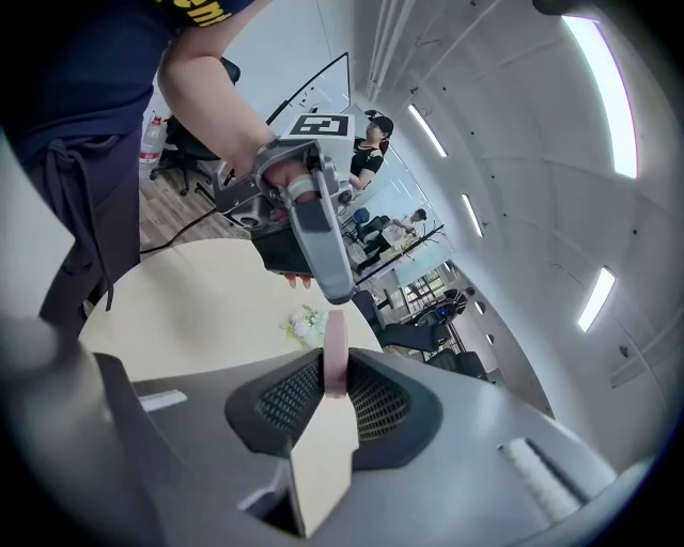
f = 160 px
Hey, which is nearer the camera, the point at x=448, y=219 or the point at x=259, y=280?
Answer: The point at x=259, y=280
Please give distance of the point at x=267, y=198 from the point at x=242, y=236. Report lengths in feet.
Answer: 5 feet
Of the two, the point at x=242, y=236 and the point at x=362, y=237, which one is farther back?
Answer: The point at x=362, y=237
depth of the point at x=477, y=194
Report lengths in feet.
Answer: 11 feet
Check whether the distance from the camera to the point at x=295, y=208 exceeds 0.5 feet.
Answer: No
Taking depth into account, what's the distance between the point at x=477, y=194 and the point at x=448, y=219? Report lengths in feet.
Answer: 4 feet
